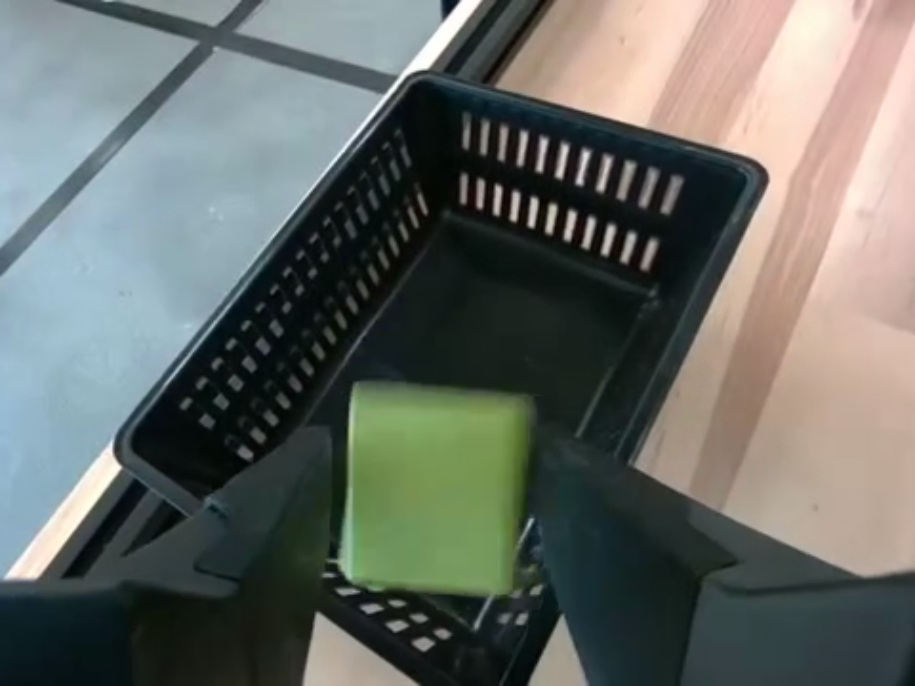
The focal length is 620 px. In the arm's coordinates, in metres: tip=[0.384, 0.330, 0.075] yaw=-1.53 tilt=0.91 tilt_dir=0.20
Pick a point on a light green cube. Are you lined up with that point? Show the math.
Light green cube: at (437, 484)
Where the gripper would land, going straight down: (437, 456)
Offset right in the image ≈ 0.002 m
Offset up in the image ≈ -0.008 m
Image right, in the arm's axes = (cos(yaw), sin(yaw)) = (cos(-1.53), sin(-1.53)) = (0.041, -0.999)
Image up, in the arm's axes = (-sin(yaw), cos(yaw)) = (0.999, 0.041)
Move = offset right * image right + offset up * image up = 0.002 * (0.041, -0.999) + (-0.008) * (0.999, 0.041) = (-0.008, -0.002) m
Target = tip + move = (0.384, 0.330) + (-0.008, -0.002) = (0.376, 0.328) m
Length of the move = sqrt((-0.008)^2 + (-0.002)^2) = 0.008 m
Lined up (within 0.02 m)? 0.008 < 0.02, so yes
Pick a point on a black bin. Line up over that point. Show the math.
Black bin: at (475, 363)
Where the gripper would land, going straight down: (437, 456)
Offset right in the image ≈ 0.007 m
Offset up in the image ≈ 0.064 m
Image right, in the arm's axes = (cos(yaw), sin(yaw)) = (cos(-1.53), sin(-1.53)) = (0.041, -0.999)
Image up, in the arm's axes = (-sin(yaw), cos(yaw)) = (0.999, 0.041)
Move = offset right * image right + offset up * image up = 0.007 * (0.041, -0.999) + 0.064 * (0.999, 0.041) = (0.064, -0.004) m
Target = tip + move = (0.384, 0.330) + (0.064, -0.004) = (0.448, 0.326) m
Length of the move = sqrt(0.064^2 + (-0.004)^2) = 0.064 m
Lined up before the move (within 0.02 m)? 0.064 >= 0.02, so no
